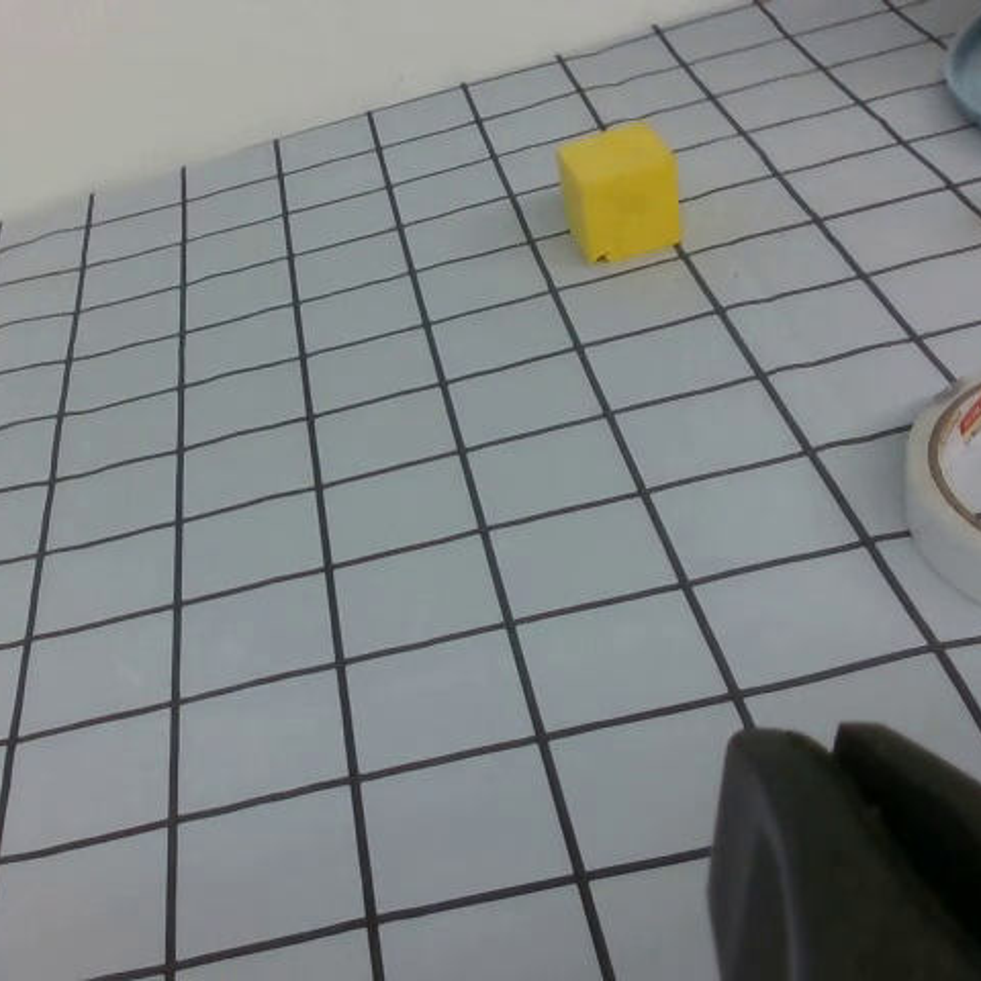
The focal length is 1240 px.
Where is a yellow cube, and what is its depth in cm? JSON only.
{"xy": [620, 195], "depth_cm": 44.8}
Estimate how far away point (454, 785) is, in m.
0.304
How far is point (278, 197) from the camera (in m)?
0.576
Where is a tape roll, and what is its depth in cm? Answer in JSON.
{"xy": [959, 481], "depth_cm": 33.9}
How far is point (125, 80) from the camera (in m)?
0.601
